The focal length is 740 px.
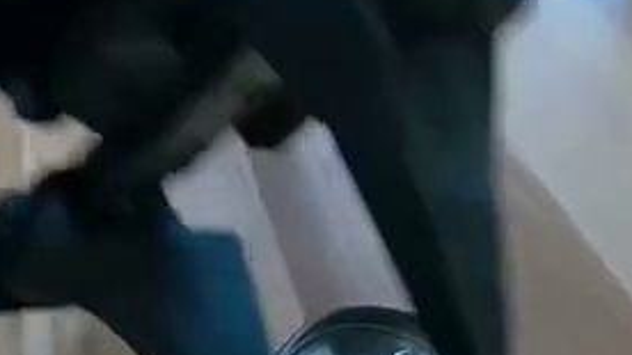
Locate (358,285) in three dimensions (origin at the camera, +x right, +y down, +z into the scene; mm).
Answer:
(12, 33, 232)

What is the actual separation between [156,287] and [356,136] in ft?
0.21

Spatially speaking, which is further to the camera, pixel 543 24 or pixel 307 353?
pixel 543 24

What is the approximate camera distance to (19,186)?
0.28 metres

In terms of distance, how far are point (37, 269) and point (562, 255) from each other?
0.15 metres

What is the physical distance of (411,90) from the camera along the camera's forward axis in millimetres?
130

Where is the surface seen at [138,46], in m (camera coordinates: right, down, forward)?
(-0.037, -0.027, 0.154)

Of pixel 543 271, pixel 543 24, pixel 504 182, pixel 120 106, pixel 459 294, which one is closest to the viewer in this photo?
pixel 459 294

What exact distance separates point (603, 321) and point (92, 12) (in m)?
0.16

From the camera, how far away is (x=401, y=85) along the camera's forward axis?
0.13m

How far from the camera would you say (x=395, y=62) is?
0.13 meters

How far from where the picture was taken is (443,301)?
124 mm

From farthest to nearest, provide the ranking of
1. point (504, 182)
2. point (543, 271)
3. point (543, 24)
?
point (543, 24) > point (504, 182) > point (543, 271)

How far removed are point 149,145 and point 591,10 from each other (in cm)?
22.7

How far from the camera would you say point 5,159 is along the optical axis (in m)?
0.30

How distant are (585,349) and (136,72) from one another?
0.14 m

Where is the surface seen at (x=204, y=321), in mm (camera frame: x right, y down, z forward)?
(-26, 33, 167)

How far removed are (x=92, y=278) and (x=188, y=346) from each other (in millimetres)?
27

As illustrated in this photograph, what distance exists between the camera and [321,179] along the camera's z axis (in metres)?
0.27

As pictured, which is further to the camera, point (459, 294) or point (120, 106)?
point (120, 106)

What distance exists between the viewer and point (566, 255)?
0.23 metres

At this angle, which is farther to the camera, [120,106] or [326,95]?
[120,106]

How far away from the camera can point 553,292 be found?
0.738 feet
